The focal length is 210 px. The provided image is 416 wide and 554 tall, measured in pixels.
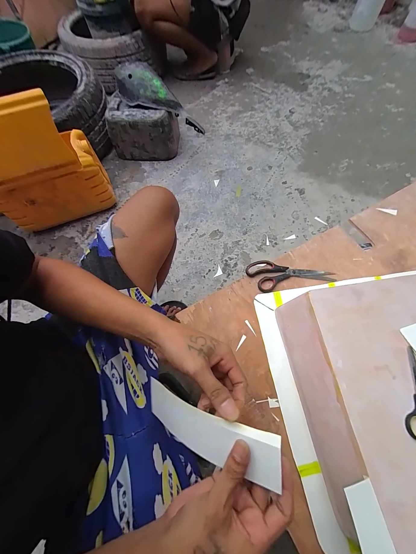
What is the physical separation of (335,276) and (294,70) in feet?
5.322

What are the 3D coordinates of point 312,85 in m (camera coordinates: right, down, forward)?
(0.664, -1.214, 1.350)

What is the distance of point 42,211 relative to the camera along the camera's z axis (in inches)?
33.13

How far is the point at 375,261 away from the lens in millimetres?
601

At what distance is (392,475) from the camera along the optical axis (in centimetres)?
31.4

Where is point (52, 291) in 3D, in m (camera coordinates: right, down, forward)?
(-0.233, 0.021, 0.318)

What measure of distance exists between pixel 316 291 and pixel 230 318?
214 millimetres

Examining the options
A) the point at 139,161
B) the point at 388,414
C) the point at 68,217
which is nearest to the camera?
the point at 388,414

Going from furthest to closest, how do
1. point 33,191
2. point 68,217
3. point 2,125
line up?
point 68,217 > point 33,191 > point 2,125

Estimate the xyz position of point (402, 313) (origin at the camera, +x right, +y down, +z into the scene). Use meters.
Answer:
(0.367, 0.069, 0.402)

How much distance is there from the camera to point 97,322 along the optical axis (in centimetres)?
31.1

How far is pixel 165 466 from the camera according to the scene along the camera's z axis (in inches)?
13.18

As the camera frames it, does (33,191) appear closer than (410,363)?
No

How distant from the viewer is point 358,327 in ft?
1.302

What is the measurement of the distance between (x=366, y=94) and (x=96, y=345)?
1888mm

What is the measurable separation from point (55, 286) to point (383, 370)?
55.0 cm

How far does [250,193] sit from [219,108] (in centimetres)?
66.6

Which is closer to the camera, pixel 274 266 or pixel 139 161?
pixel 274 266

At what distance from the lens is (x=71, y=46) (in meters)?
1.190

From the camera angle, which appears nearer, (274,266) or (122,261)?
(122,261)

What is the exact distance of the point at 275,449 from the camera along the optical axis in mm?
212

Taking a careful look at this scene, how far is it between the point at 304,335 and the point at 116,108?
1246 mm

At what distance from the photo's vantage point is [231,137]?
1158mm
